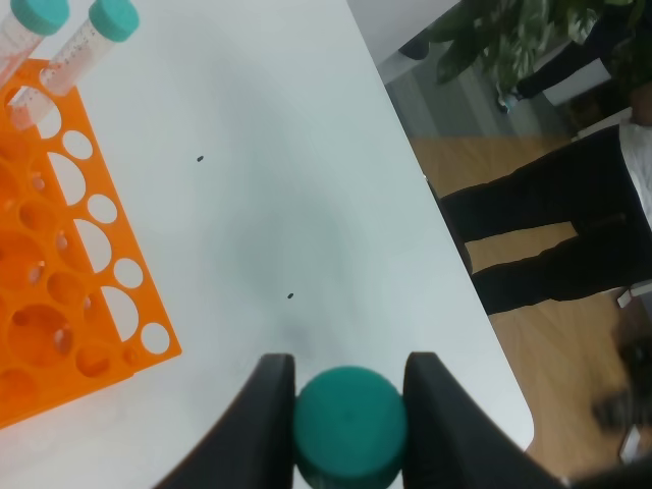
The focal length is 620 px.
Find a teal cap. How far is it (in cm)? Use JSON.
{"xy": [348, 422], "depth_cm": 10.7}
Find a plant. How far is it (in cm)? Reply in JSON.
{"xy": [509, 42], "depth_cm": 166.0}
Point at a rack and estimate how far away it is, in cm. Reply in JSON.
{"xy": [61, 307], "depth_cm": 28.6}
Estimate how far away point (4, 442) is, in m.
0.297
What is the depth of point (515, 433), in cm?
66.9
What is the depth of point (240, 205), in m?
0.481
